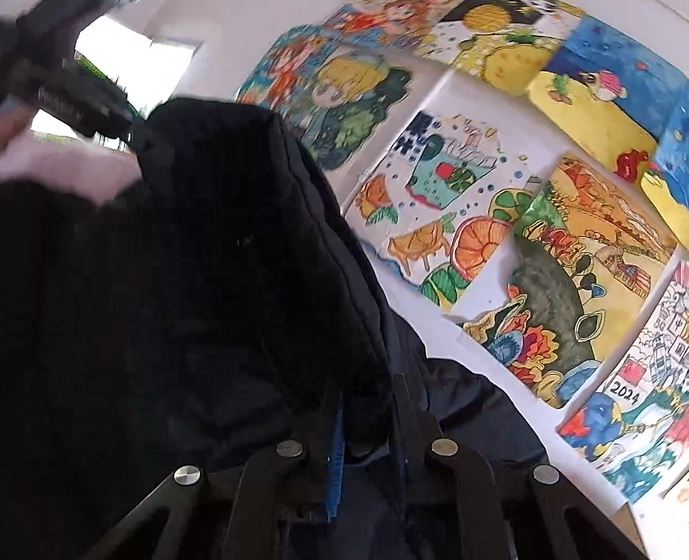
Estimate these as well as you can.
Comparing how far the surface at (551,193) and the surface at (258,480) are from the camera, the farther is the surface at (551,193).
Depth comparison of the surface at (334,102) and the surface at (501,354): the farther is the surface at (334,102).
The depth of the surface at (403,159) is 0.568 m.
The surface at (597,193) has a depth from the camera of 0.412 m.
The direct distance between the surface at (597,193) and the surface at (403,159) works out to 0.344 m.
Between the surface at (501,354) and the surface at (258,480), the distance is 0.508 m.
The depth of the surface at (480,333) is 0.503 m.
